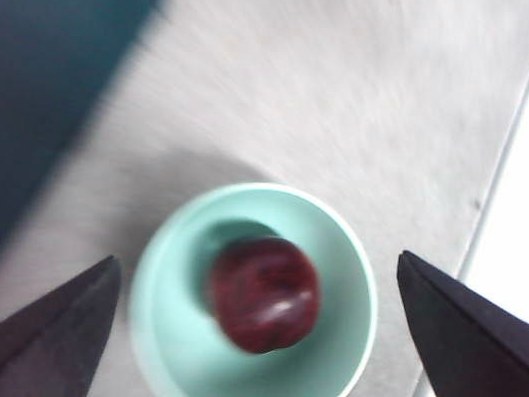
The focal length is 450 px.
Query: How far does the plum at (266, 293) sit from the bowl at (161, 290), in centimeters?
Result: 6 centimeters
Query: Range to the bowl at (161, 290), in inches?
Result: 10 inches
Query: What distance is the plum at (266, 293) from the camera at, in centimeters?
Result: 23 centimeters
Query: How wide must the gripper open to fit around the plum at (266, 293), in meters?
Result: 0.06 meters
